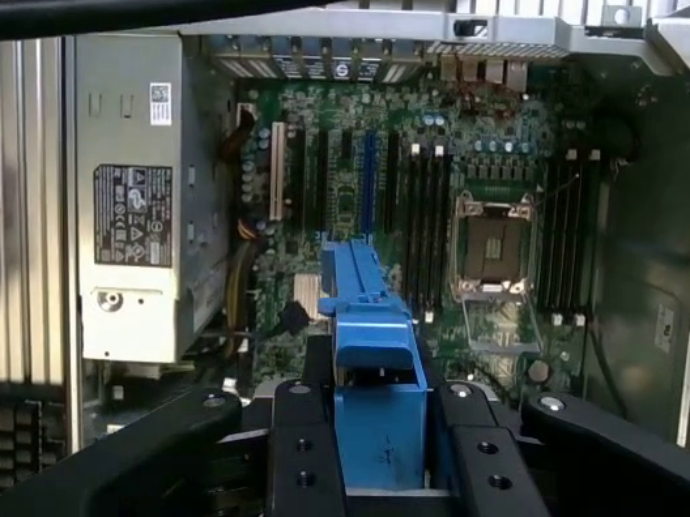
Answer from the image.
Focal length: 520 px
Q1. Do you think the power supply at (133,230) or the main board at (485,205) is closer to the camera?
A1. The power supply is in front.

